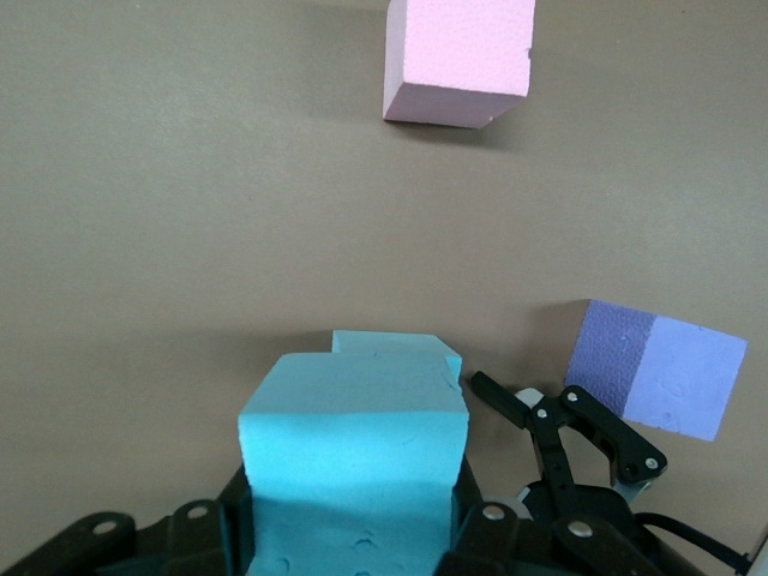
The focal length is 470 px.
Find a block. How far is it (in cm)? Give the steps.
Position in the image: (663, 371)
Opposite edges: (638, 421), (669, 318)
Size in pixels = sqrt((669 - 638)^2 + (421 - 318)^2) = 108 px
Actual size ≈ 5.7 cm
Depth = focal length * actual size / size in pixels = 470 * 5.7 / 108 = 24.8 cm
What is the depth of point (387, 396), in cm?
13.3
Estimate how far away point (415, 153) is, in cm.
27.1
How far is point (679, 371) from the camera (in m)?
0.246
